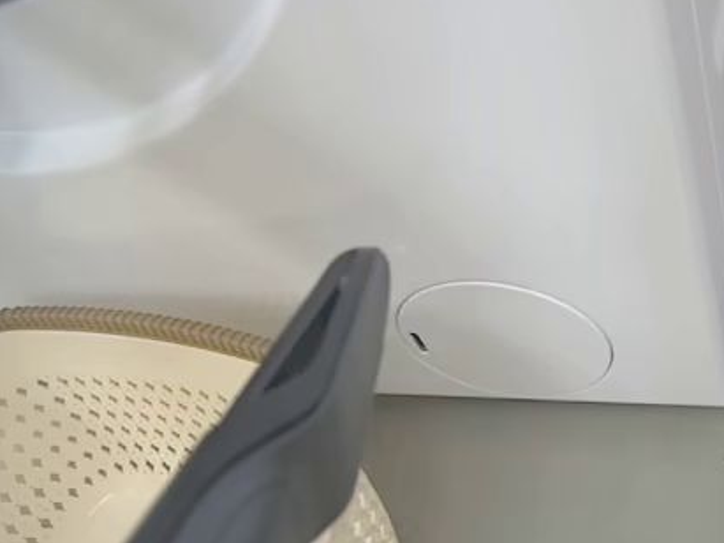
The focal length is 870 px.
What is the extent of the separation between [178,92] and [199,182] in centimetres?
4.1

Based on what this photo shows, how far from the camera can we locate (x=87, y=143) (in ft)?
1.267

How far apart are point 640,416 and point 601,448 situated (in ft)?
0.082

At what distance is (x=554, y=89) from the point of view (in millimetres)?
269

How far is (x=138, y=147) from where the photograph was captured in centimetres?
36.7

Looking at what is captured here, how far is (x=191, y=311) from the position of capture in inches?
18.11

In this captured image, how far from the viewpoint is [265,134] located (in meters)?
0.335

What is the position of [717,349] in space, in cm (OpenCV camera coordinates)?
(14.9, 3.5, 35.6)

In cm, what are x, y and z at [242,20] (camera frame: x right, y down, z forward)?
(-4.2, -8.7, 30.6)

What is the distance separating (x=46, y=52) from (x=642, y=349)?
10.81 inches

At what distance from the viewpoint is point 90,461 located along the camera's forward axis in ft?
1.760

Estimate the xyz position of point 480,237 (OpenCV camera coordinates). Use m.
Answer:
(0.046, -0.013, 0.342)

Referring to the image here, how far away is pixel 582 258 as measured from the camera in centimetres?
33.4

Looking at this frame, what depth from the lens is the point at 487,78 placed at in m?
0.275

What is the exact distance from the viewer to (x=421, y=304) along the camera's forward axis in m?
0.392
